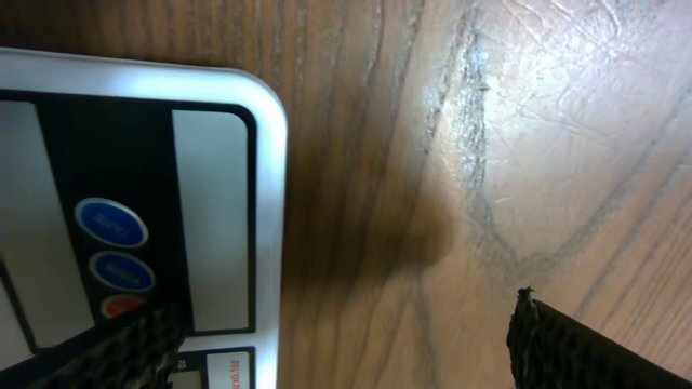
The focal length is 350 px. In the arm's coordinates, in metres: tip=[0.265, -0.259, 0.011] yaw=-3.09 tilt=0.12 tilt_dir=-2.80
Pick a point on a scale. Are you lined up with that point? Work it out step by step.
Scale: pixel (268, 162)
Going straight down, the gripper lands at: (337, 267)
Gap right in the image ≈ -0.017 m
Gap up in the image ≈ 0.042 m
Image right, in the arm's axes = (cos(yaw), sin(yaw)) = (cos(-3.09), sin(-3.09)) = (-0.999, -0.052)
Image up, in the arm's axes = (-sin(yaw), cos(yaw)) = (0.052, -0.999)
Move = gap right × image right + gap up × image up = -0.017 × (-0.999, -0.052) + 0.042 × (0.052, -0.999) = (0.019, -0.041) m
Target = tip + move = (0.265, -0.259) + (0.019, -0.041) = (0.284, -0.300) m
Distance to move = √(0.019² + (-0.041)²) = 0.045 m
Lined up (within 0.02 m)? 0.045 ≥ 0.02, so no
